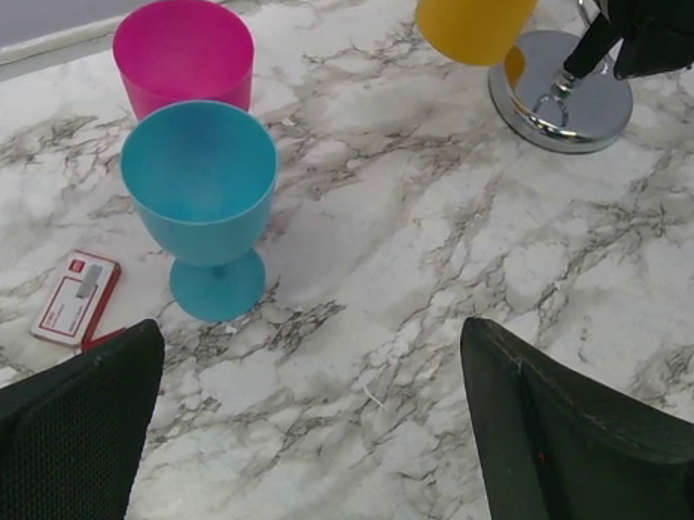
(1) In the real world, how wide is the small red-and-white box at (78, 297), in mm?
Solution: around 40 mm
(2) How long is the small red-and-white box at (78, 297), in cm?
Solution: around 7.0 cm
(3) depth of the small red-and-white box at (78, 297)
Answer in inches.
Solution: around 16.9 in
